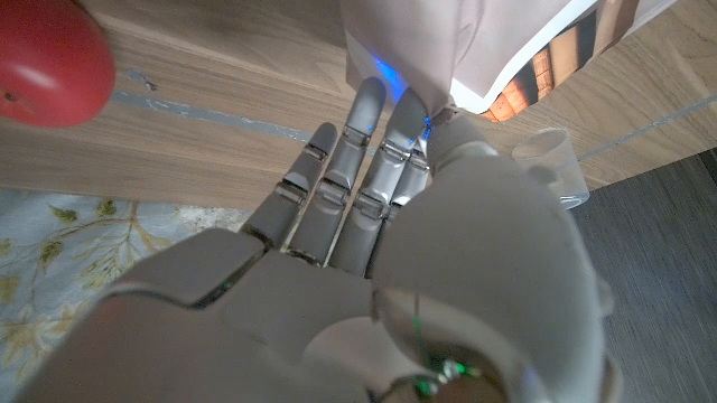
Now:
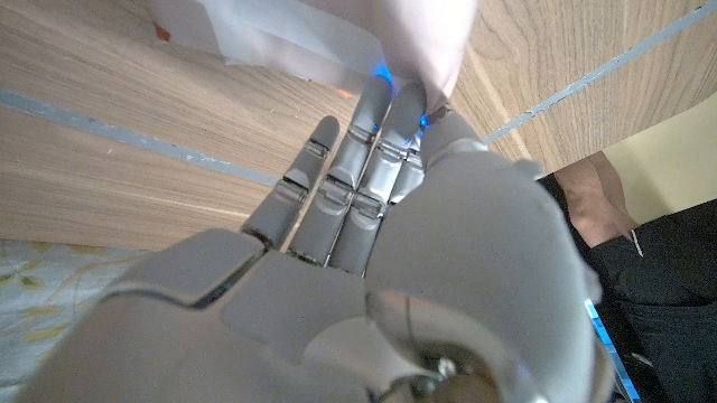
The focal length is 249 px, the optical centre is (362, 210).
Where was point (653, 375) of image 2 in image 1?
out of view
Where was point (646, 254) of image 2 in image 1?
out of view
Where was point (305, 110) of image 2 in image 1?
[508, 123]
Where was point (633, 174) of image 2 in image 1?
out of view
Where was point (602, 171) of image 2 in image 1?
out of view
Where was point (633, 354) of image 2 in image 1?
out of view
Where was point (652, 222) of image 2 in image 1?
out of view
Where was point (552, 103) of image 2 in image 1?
out of view
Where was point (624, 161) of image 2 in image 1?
out of view
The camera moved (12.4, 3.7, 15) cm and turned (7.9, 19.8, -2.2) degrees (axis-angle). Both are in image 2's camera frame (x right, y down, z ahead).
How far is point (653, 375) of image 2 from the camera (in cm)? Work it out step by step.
Match in image 1: out of view, so can't triangulate
Depth by eye ≈ 95.0 cm
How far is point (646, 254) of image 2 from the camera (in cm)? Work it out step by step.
Match in image 1: out of view, so can't triangulate
Depth by eye ≈ 83.3 cm
